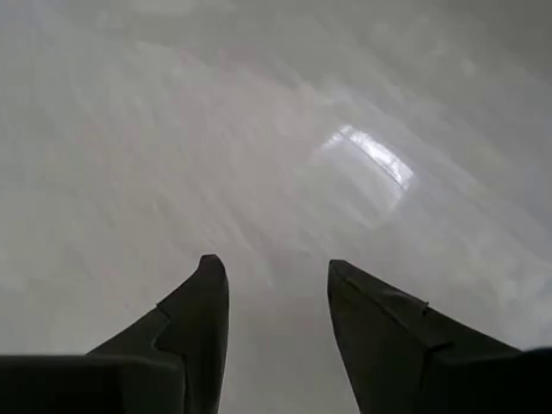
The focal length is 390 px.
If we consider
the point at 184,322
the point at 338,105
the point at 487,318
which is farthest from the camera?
the point at 338,105

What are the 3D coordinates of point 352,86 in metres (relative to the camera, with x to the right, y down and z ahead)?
(0.035, -0.055, 0.180)

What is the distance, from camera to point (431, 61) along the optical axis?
0.574 feet

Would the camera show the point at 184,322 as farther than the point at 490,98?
No

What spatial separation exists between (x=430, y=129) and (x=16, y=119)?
0.714 ft

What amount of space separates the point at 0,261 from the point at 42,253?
0.027m

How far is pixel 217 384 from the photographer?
0.277 feet

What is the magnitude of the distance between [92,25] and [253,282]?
169 millimetres

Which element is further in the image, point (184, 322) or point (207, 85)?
point (207, 85)

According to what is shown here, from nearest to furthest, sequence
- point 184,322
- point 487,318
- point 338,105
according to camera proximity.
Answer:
1. point 184,322
2. point 487,318
3. point 338,105

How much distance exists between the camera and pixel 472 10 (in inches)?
6.87

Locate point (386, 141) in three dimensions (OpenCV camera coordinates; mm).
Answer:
(48, -29, 173)

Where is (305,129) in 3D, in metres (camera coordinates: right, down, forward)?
(0.014, -0.036, 0.182)

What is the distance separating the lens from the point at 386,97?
17.7 centimetres

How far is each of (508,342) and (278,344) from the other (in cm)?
9.0

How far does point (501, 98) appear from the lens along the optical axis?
167 millimetres

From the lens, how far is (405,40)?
179 mm

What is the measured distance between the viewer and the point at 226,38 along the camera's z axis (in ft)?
0.644

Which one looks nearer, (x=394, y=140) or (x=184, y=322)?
(x=184, y=322)

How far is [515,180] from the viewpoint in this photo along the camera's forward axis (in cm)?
16.1

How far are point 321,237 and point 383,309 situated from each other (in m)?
0.100

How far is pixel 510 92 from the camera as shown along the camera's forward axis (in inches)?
6.56

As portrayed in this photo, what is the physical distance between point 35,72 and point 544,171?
256 mm
